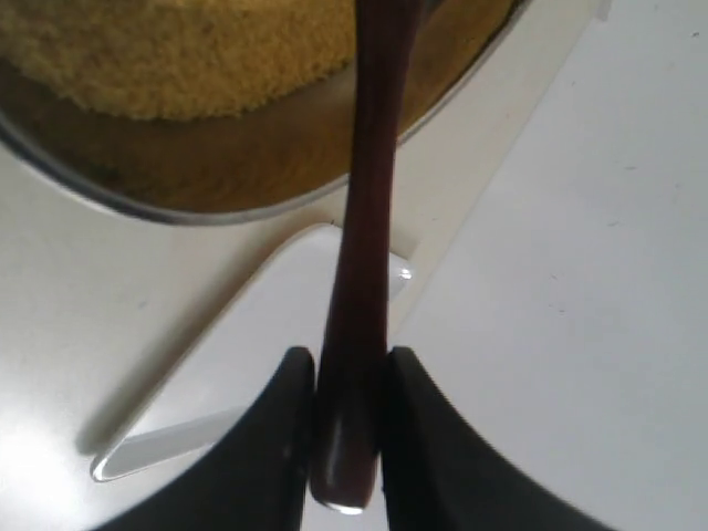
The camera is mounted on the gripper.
**Question:** Check whether the camera can see a round steel bowl. (yes/no)
**Answer:** yes

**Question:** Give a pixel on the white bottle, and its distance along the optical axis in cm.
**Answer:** The camera can't see the white bottle from here.

**Question:** please estimate depth for the tray @ (249, 343)
[cm]
**Answer:** 35 centimeters

